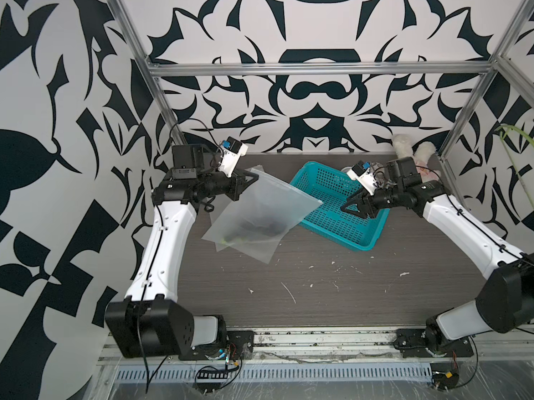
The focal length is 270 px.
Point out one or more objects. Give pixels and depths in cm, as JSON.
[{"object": "green tube hoop", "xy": [508, 127], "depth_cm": 84.8}]
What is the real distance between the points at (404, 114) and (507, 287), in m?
0.83
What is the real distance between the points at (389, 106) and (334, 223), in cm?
52.4
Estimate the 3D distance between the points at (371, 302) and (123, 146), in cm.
90.8
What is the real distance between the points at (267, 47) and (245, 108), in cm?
26.1
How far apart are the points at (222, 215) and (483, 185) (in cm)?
93.5
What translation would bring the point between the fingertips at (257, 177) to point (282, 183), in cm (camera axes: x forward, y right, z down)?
3.3, 6.5, 1.8
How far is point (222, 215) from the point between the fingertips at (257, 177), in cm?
18.2
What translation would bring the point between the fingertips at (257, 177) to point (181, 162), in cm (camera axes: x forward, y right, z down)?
-17.1, -13.3, -2.7
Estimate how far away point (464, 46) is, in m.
0.90
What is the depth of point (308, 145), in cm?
123.2
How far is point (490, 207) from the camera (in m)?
0.97
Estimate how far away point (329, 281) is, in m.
0.87
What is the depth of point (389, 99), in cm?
105.8
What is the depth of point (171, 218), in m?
0.48
